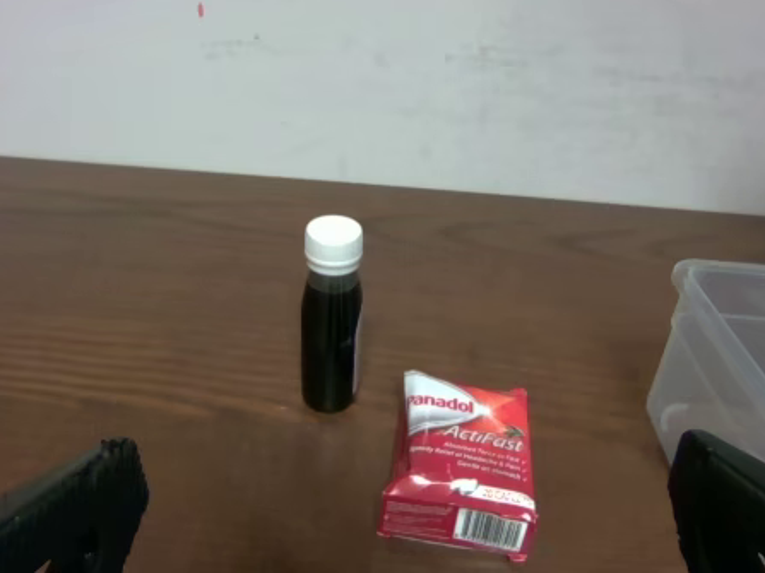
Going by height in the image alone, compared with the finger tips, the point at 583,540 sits lower.
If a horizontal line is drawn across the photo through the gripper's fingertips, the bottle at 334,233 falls above it.
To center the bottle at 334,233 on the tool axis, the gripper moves 3 centimetres to the left and 4 centimetres down.
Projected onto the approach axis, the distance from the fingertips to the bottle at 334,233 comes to 19 centimetres.
